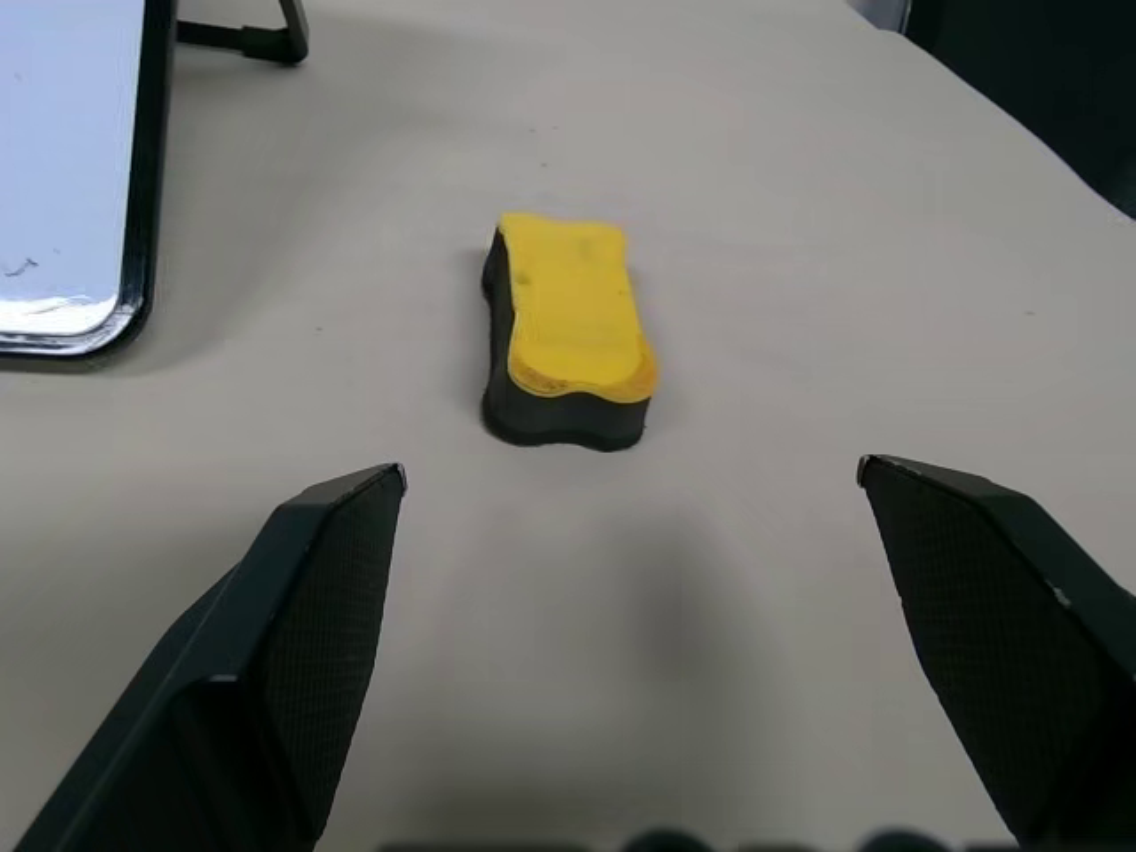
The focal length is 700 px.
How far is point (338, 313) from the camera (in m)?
0.17
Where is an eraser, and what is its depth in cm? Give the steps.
Location: (574, 373)
Edges: (490, 331), (641, 331)
Apparent size = 641 - 490 = 151 px
True size ~ 3.4 cm
Depth = focal length * true size / apparent size = 700 * 3.4 / 151 = 15.8 cm
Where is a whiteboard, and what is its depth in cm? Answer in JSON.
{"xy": [68, 52], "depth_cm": 14.6}
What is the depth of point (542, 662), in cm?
11.9
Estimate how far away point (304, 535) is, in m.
0.07
